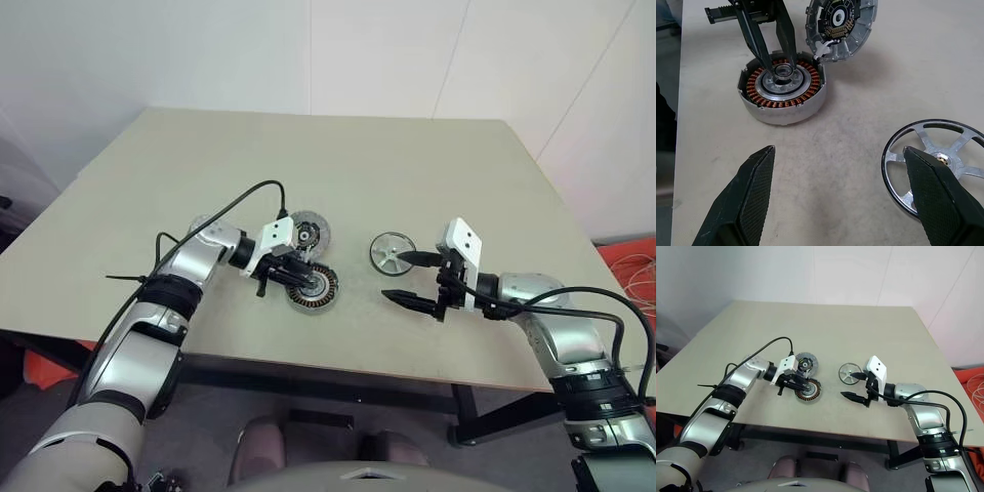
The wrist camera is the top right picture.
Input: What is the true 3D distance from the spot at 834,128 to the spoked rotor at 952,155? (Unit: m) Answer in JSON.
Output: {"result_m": 0.090}
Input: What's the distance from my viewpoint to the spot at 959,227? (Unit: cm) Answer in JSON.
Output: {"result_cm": 6.1}
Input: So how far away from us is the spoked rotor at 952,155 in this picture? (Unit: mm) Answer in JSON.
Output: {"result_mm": 126}
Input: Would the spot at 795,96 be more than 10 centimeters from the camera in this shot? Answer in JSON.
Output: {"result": true}
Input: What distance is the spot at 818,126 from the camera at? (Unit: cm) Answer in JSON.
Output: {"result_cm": 18.4}
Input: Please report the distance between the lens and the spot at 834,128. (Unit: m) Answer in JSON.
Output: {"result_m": 0.182}
